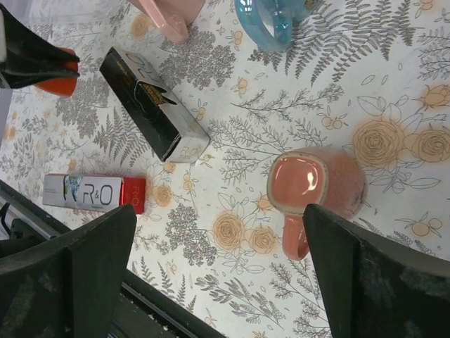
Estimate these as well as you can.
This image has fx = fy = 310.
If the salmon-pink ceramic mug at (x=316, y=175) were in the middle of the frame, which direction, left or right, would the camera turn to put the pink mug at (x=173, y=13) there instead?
left
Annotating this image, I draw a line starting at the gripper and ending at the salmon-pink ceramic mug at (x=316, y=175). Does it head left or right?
right
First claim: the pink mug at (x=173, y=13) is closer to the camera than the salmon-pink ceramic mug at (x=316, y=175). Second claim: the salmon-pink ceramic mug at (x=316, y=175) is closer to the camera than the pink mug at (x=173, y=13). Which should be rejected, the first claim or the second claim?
the first claim
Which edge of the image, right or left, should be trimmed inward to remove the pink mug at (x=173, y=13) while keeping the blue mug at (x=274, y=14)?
left
